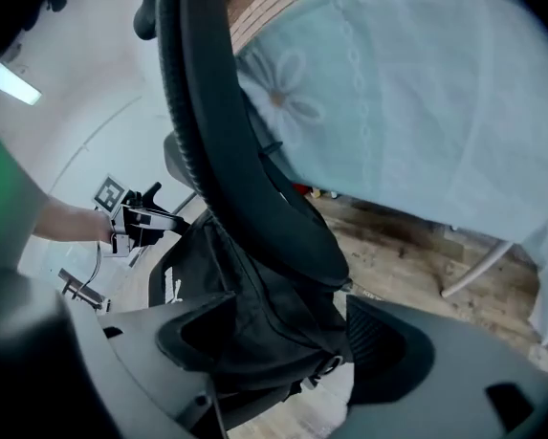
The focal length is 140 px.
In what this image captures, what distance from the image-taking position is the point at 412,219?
618mm

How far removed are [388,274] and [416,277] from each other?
14.3 cm

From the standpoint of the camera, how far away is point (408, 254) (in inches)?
21.05

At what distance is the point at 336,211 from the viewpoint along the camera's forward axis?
0.899 metres

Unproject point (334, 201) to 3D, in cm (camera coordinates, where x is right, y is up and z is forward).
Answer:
(42.3, 13.2, 96.6)

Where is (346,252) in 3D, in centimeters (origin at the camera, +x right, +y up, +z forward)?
(38.4, -17.1, 69.9)

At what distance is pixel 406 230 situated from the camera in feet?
1.979

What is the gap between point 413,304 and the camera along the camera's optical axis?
0.412 meters

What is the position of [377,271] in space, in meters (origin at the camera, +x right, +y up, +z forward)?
(0.495, -0.247, 0.572)

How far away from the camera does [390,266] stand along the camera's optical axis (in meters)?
0.553

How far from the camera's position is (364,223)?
0.749 m

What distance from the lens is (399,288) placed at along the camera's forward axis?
48.2cm

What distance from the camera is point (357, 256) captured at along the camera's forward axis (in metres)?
0.656
